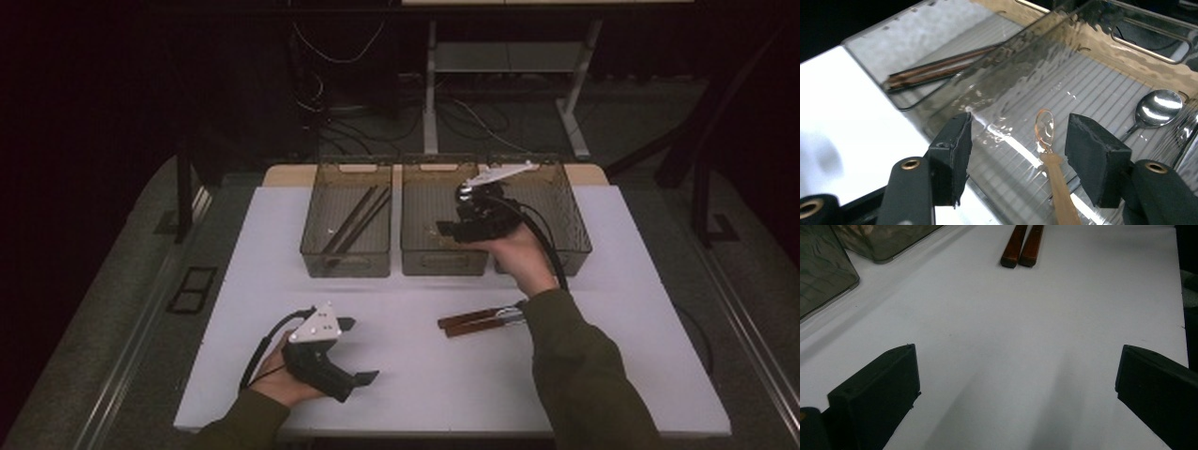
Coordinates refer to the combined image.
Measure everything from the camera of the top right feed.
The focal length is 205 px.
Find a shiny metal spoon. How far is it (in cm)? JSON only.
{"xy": [1154, 110], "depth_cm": 21.6}
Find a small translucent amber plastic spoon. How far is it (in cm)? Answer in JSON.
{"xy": [1052, 172], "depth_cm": 19.9}
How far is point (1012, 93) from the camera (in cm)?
26.1
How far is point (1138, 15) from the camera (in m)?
0.232
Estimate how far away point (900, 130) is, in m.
0.254
